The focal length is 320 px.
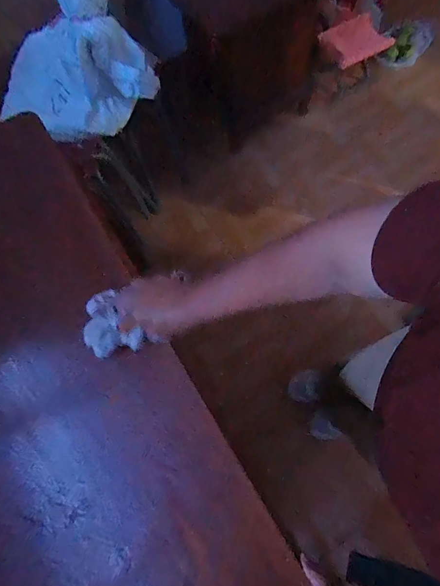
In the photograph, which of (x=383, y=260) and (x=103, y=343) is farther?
(x=103, y=343)

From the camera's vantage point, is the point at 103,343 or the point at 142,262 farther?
the point at 142,262

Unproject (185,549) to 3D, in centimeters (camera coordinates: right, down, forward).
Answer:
(-4.2, 33.4, 45.3)

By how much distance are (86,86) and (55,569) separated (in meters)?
0.935

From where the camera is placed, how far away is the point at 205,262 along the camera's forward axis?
1451 millimetres

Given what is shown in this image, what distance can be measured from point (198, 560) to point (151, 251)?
3.622 ft

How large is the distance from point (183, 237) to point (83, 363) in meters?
0.835

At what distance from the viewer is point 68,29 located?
72.9cm

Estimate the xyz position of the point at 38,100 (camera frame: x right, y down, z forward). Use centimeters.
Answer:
(-45.5, -49.3, 82.8)

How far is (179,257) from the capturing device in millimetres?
1432

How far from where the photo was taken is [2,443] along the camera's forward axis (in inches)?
20.13

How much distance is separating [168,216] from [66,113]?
0.520 metres

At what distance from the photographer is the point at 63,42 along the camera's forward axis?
2.458ft

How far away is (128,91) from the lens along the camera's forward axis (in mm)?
798

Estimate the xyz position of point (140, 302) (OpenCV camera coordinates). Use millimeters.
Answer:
(-101, 9, 431)

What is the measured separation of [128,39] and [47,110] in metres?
0.276

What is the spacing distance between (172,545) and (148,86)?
3.009 ft

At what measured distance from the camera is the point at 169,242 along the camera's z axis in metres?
1.400

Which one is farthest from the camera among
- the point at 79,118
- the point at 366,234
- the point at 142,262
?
the point at 142,262

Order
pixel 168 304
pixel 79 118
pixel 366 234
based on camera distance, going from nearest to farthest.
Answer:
pixel 366 234 → pixel 168 304 → pixel 79 118

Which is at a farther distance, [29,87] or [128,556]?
[29,87]

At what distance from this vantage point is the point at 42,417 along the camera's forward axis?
0.560 meters

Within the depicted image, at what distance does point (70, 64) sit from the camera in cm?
77.3
